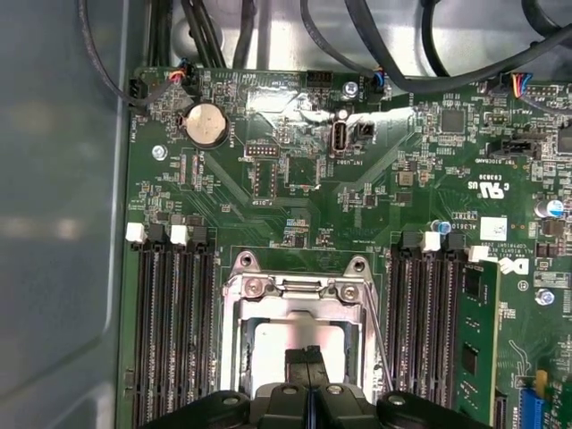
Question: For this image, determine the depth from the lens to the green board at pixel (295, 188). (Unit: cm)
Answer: Approx. 17.7 centimetres.

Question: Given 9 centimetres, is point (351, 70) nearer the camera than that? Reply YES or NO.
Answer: NO.

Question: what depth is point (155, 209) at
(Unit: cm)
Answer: Approx. 17.9 centimetres.

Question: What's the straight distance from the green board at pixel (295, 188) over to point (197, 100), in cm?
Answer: Approx. 6.6 centimetres.

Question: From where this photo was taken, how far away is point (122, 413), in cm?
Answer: Approx. 17.6 centimetres.

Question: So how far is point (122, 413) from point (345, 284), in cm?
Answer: Approx. 12.9 centimetres.

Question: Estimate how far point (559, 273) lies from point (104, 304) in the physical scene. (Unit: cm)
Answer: Approx. 22.2 centimetres.

